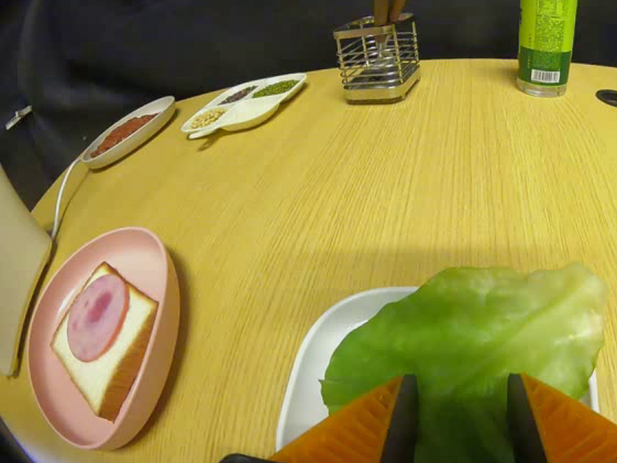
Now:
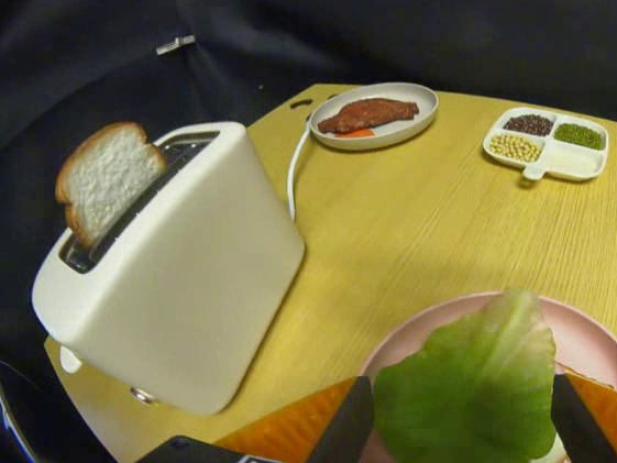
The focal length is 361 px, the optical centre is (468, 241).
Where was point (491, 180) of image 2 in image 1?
[184, 153]
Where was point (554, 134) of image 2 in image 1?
[252, 95]
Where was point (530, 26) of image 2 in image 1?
[245, 11]
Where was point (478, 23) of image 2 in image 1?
[207, 24]
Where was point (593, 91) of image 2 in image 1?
[313, 47]
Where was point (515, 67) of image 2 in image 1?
[243, 51]
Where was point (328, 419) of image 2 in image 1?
on the gripper
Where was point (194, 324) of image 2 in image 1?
out of view
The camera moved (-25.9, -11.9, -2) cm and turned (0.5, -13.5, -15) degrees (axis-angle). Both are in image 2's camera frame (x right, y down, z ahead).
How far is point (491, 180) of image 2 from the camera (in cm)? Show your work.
Same point in image 1: (184, 153)
Lens distortion: too large to triangulate
Estimated depth ≈ 43.3 cm
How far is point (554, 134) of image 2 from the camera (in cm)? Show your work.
Same point in image 1: (252, 95)
Lens distortion: too large to triangulate
Estimated depth ≈ 48.6 cm
